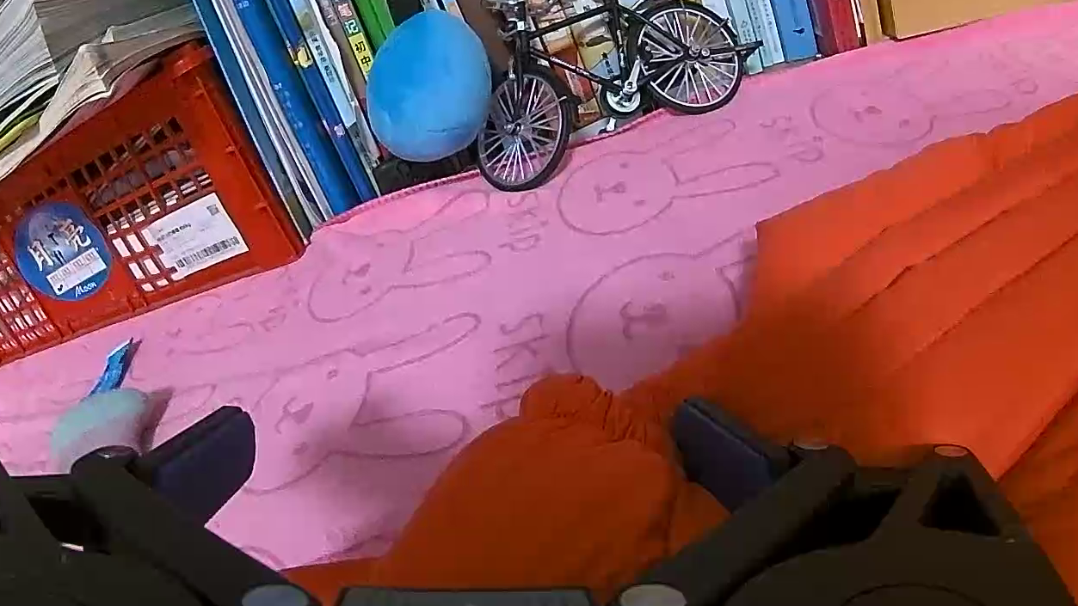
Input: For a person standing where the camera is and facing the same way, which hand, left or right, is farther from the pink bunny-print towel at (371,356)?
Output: right
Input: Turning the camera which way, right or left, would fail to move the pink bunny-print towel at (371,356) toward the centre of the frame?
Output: right
